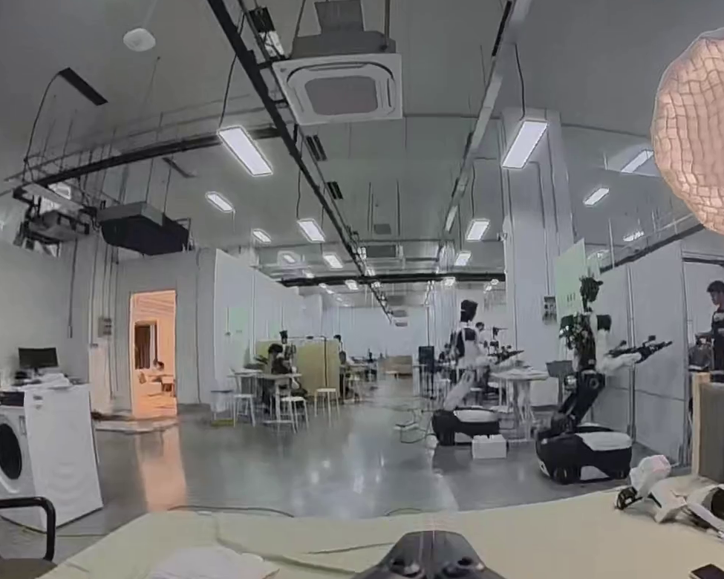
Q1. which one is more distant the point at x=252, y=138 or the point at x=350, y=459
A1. point at x=252, y=138

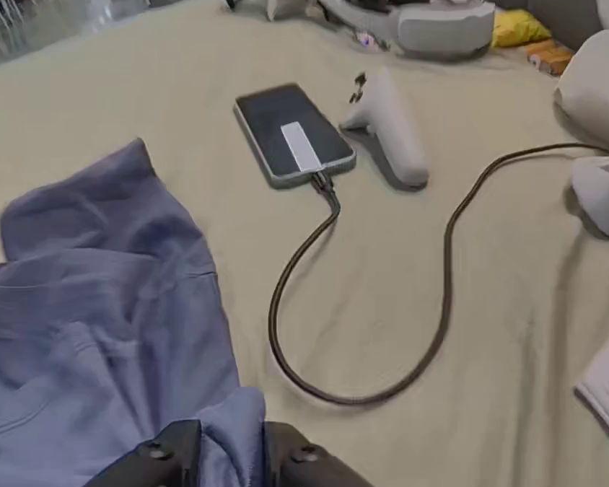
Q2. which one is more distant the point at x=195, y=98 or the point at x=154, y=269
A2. point at x=195, y=98

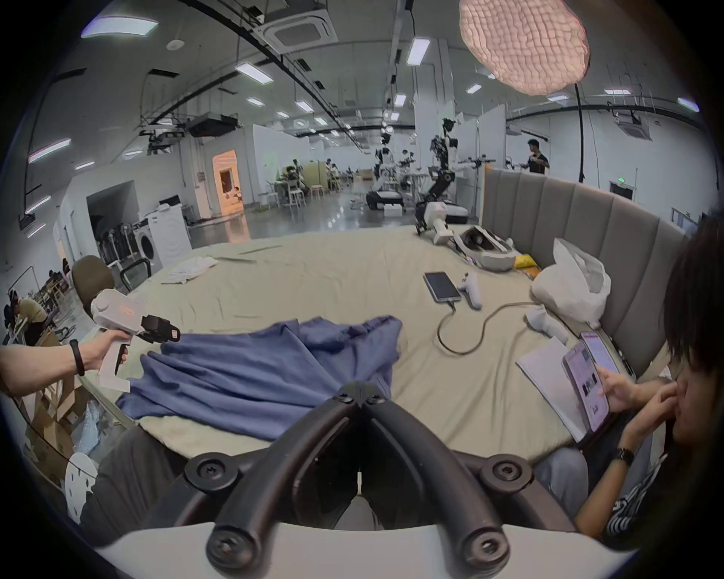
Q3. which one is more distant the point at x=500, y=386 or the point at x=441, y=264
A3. point at x=441, y=264

